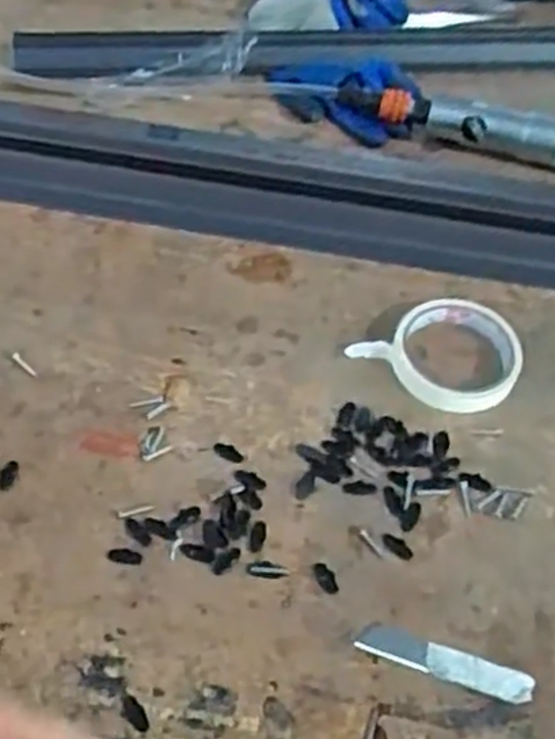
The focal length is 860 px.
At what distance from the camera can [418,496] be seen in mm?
582

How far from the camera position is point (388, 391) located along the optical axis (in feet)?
2.068

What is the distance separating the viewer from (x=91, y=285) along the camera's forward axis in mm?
655

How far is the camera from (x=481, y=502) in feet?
1.917

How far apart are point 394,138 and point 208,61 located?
0.185 meters

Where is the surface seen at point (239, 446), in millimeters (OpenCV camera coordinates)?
(-27, 54, 598)

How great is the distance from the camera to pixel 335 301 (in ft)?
2.208

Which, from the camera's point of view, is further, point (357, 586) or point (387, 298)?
point (387, 298)

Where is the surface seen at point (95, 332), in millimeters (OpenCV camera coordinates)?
(-135, -27, 637)

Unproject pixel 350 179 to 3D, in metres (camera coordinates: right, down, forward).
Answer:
(0.056, -0.147, 0.696)

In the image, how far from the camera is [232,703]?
1.615ft

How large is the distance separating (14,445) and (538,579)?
0.359m

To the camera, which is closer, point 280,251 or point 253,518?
point 253,518

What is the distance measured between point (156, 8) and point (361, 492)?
0.574m

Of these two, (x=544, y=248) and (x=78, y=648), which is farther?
(x=544, y=248)

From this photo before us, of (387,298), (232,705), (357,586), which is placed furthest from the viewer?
(387,298)

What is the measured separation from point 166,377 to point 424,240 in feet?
0.825

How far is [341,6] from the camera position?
0.892 m

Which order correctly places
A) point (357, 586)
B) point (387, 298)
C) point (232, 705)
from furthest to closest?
point (387, 298)
point (357, 586)
point (232, 705)

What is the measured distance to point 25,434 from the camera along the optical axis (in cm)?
58.7

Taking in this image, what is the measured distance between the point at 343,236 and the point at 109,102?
26.1cm

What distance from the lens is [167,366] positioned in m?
0.631

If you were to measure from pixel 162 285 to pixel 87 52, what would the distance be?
28.3cm
